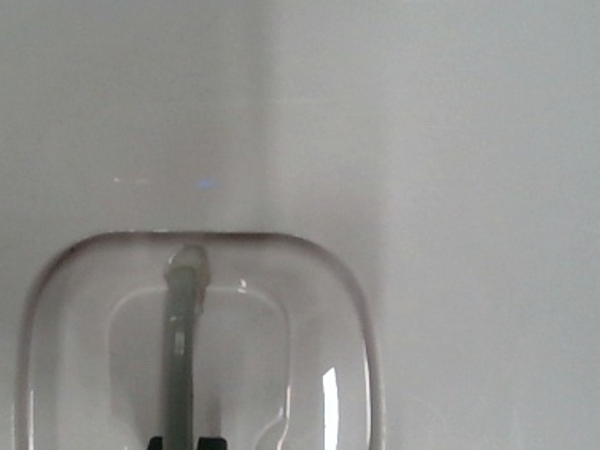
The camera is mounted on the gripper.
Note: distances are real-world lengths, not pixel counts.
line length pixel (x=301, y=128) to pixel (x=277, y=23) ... 2.8 cm
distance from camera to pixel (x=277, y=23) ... 16.2 cm
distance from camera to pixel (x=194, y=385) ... 17.5 cm
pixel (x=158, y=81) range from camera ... 15.7 cm
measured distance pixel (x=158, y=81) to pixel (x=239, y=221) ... 4.2 cm
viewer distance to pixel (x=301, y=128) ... 16.3 cm
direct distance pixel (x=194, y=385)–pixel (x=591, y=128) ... 12.9 cm
